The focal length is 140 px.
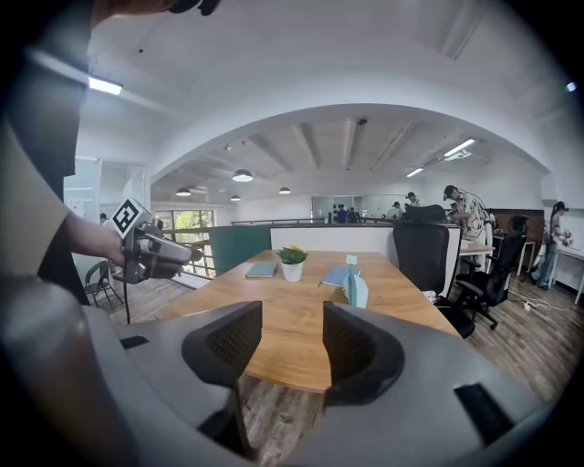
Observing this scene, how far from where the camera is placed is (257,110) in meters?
1.230

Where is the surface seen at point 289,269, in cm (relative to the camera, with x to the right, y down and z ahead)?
(-1.3, 16.3, 62.1)

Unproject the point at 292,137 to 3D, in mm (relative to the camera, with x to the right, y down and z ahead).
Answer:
(-2, -2776, 3472)

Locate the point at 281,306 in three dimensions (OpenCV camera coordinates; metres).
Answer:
(-0.040, 0.259, 0.462)

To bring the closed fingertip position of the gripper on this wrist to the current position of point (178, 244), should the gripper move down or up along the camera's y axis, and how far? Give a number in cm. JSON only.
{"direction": "up", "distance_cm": 3.4}

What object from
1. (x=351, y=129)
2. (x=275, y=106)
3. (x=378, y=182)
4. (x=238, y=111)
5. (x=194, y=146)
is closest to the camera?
(x=275, y=106)

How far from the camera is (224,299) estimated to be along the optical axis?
1.615ft

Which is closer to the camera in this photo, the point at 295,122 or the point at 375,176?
the point at 295,122

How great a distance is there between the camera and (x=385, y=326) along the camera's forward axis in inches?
2.38

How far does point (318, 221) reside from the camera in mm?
6040

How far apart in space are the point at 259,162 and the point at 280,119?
360.9 centimetres

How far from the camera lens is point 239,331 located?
7.6cm

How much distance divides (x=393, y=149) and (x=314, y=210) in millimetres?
3871

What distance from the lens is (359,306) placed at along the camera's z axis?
38.7cm

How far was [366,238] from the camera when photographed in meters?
1.040

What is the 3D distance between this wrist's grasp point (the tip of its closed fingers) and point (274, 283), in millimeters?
564

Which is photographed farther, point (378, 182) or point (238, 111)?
point (378, 182)

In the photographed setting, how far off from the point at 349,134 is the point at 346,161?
163.6 centimetres

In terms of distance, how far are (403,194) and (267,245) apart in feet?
20.585

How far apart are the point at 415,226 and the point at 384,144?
430.0 cm

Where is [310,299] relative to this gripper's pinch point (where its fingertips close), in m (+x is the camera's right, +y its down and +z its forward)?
(0.076, 0.197, 0.387)

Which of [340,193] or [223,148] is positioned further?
[340,193]

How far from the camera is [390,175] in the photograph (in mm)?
4909

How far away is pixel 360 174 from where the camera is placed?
208.85 inches

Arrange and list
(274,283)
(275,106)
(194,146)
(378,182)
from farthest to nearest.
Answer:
(378,182)
(194,146)
(275,106)
(274,283)

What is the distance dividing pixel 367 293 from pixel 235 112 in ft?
7.107

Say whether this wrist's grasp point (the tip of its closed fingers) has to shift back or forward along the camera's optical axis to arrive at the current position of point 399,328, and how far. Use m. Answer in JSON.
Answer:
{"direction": "back", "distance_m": 0.052}
